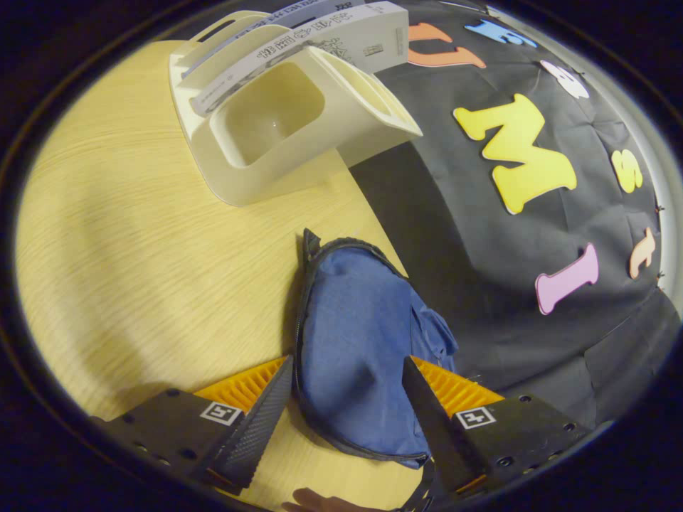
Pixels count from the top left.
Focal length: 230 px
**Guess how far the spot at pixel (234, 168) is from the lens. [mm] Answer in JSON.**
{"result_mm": 142}

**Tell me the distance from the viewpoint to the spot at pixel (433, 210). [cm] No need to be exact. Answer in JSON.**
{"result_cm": 55}

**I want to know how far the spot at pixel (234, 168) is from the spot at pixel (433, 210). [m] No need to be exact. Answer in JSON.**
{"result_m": 0.52}

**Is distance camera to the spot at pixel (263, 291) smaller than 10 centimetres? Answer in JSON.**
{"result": false}

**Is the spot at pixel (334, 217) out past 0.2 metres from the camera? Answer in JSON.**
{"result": true}

